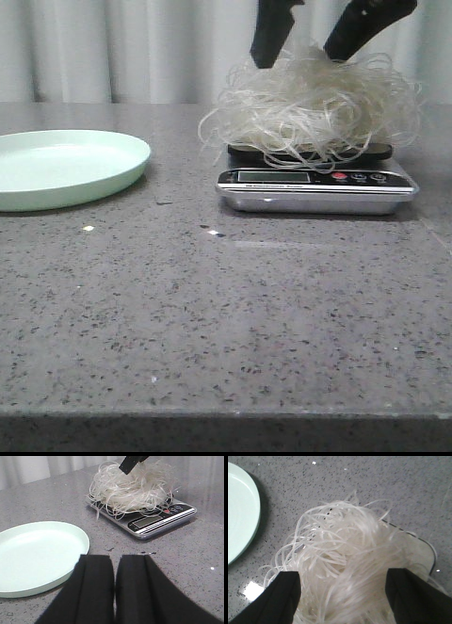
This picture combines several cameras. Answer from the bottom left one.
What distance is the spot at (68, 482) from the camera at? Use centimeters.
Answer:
75.5 cm or so.
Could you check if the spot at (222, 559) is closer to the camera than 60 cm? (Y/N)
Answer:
Y
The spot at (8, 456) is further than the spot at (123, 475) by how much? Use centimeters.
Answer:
25.4 cm more distance.
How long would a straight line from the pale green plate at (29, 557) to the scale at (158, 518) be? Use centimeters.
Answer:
roughly 23.0 cm
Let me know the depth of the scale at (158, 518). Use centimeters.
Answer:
It's roughly 48.2 cm from the lens.
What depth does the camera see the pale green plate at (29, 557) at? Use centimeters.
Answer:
Estimated at 44.5 cm.
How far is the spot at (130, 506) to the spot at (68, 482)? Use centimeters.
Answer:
My estimate is 33.8 cm.
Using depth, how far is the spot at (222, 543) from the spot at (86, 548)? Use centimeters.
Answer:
I get 22.2 cm.
